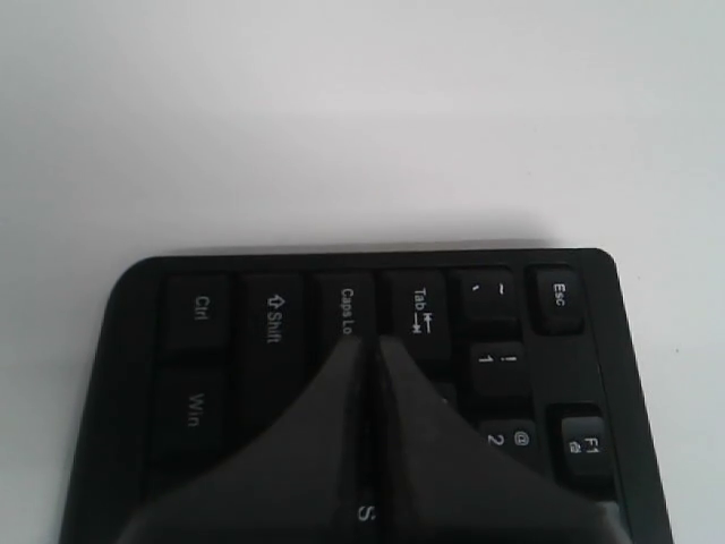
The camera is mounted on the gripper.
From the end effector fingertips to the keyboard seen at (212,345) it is 0.04 m.
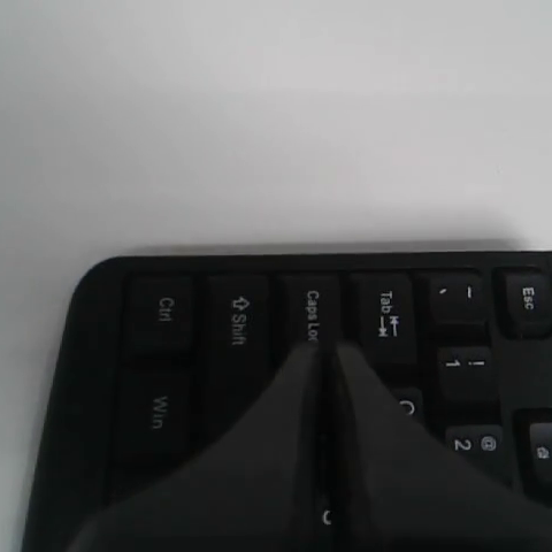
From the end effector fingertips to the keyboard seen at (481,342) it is 0.05 m.
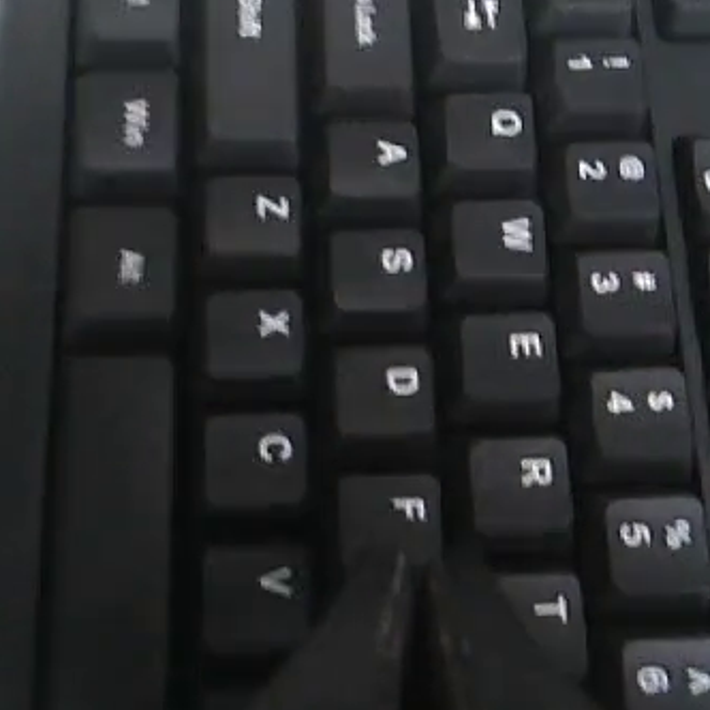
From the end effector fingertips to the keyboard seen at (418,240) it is 0.07 m.
